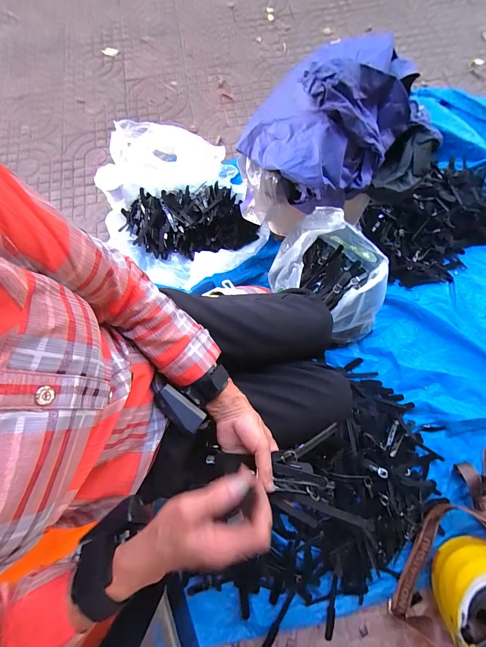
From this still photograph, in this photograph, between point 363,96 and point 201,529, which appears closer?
point 201,529

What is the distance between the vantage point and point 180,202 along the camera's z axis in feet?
2.85

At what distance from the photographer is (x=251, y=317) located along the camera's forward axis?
1.468ft

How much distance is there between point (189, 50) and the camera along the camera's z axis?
129.9cm

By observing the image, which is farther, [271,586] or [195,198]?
[195,198]

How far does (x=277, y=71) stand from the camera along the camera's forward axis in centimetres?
121.1

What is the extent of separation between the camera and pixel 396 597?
0.64m

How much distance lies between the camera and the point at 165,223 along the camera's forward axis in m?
0.84

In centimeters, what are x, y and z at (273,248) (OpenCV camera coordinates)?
(9.9, -24.1, 89.9)

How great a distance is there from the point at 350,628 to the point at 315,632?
0.08m

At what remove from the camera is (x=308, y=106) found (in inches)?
21.55

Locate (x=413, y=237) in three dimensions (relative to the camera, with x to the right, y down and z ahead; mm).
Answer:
(524, -264, 864)

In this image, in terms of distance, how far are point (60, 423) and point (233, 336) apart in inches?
11.02

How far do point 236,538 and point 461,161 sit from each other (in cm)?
133.1

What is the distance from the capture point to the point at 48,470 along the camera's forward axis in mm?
196

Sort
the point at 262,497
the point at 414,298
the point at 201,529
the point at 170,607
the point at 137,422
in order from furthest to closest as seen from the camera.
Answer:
1. the point at 414,298
2. the point at 170,607
3. the point at 137,422
4. the point at 262,497
5. the point at 201,529

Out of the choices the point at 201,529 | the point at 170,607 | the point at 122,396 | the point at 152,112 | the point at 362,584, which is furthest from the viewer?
the point at 152,112

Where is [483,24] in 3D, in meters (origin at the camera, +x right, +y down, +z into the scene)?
(1.072, -1.333, 1.253)

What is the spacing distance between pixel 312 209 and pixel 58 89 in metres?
1.31

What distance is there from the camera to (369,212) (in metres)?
0.94

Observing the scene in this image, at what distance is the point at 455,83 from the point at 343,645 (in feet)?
6.58

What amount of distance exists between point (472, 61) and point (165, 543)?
6.362 ft

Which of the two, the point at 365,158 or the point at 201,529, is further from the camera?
the point at 365,158
